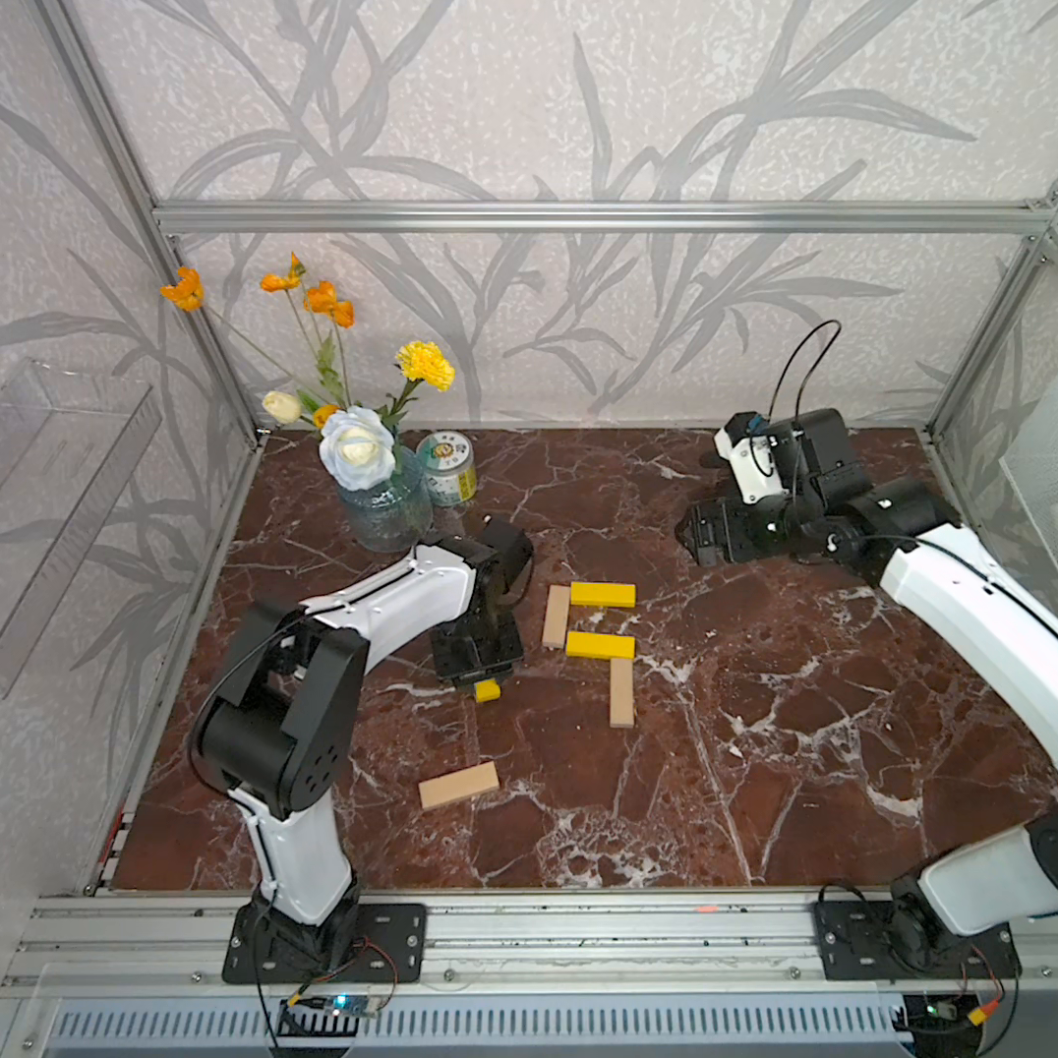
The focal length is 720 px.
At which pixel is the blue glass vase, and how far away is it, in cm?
(378, 518), 108.6 cm
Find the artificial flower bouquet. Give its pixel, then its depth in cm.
(359, 450), 75.6 cm
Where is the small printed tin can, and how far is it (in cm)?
(446, 459), 107.6 cm
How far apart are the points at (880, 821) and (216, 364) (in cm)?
111.1
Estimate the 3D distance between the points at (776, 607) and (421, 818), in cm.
54.3
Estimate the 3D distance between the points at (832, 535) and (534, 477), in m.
0.658
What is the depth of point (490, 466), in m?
1.184
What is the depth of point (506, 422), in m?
1.264
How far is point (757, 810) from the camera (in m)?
0.842
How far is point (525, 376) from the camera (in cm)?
120.2
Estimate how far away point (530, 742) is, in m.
0.892
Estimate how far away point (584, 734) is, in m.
0.900
